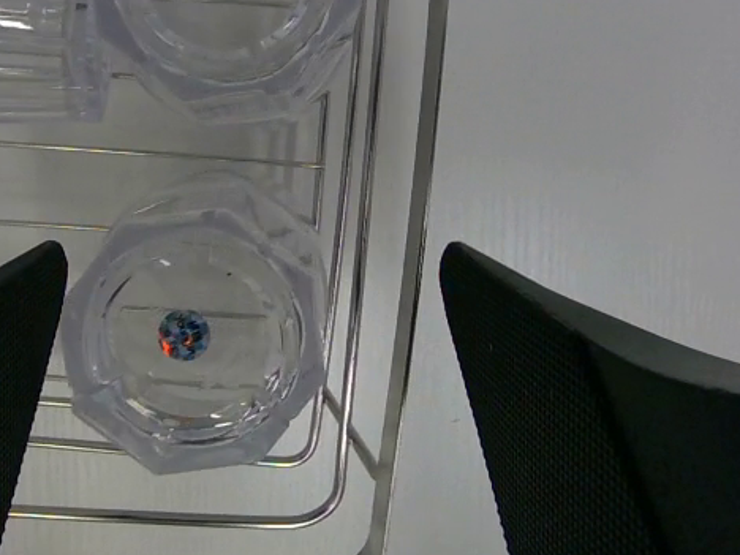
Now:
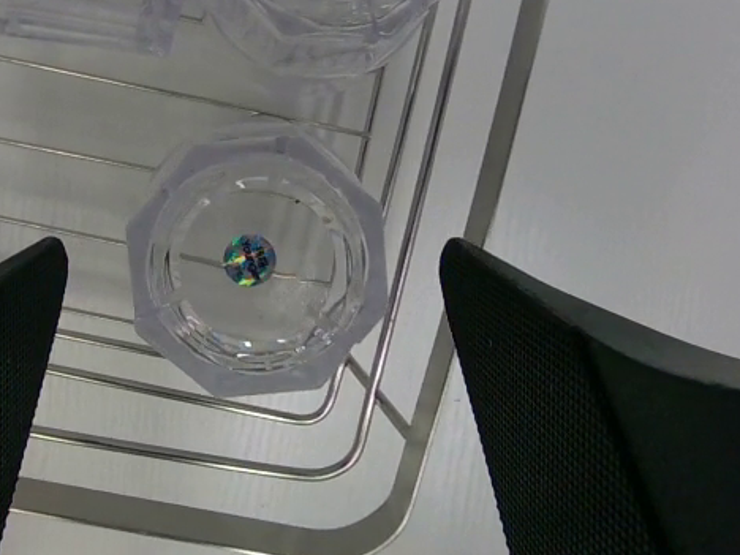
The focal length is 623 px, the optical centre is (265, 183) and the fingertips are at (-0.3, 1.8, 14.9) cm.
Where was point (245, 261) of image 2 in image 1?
[179, 336]
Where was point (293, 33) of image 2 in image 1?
[198, 97]
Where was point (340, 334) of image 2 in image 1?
[280, 404]
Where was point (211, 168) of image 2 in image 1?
[134, 248]
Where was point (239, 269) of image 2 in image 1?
[174, 344]
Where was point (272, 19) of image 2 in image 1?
[172, 88]
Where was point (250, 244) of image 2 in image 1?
[183, 319]
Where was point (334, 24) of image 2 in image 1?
[238, 80]
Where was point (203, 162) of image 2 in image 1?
[128, 241]
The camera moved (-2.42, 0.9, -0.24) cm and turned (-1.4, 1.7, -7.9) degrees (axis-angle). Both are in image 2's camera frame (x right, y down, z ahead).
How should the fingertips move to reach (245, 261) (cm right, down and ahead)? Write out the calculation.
Same point in image 1: (179, 336)
Lens distortion: small
Without the rotation = (179, 336) rotated by (1.4, -1.7, 7.9) degrees = (141, 306)
Disparity in x = 141 - 245 = -104 px
Pixels from centre = 141 - 265 = -124 px
Depth = (focal length · move right - pixels from centre · move ahead) / disparity = (623 · (-2.42) - (-124) · (-0.24)) / (-104) = (-1507.66 - 29.76) / (-104) = -1537.42 / (-104) = 14.8 cm
Right of the camera = (x - centre x) · depth / focal length = (245 - 265) · 14.8 / 623 = -0.5 cm
Down from the camera = (y - centre y) · depth / focal length = (261 - 183) · 14.8 / 623 = 1.9 cm
From the fingertips = (right, down, depth) - fingertips = (-0.5, 1.9, 14.8) - (-0.3, 1.8, 14.9) = (-0.2, 0.1, -0.1) cm
If I closed now, would that point be between the fingertips? yes
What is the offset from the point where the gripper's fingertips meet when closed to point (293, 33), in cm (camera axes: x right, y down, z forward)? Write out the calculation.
Same point in image 1: (198, 97)
Lens distortion: small
Without the rotation = (198, 97) rotated by (1.4, -1.7, 7.9) degrees = (193, 71)
Disparity in x = 193 - 293 = -100 px
Pixels from centre = 193 - 265 = -72 px
Depth = (focal length · move right - pixels from centre · move ahead) / disparity = (623 · (-2.42) - (-72) · (-0.24)) / (-100) = (-1507.66 - 17.28) / (-100) = -1524.94 / (-100) = 15.2 cm
Right of the camera = (x - centre x) · depth / focal length = (293 - 265) · 15.2 / 623 = 0.7 cm
Down from the camera = (y - centre y) · depth / focal length = (33 - 183) · 15.2 / 623 = -3.7 cm
From the fingertips = (right, down, depth) - fingertips = (0.7, -3.7, 15.2) - (-0.3, 1.8, 14.9) = (1.0, -5.5, 0.3) cm
If I closed now, would that point be between the fingertips? no
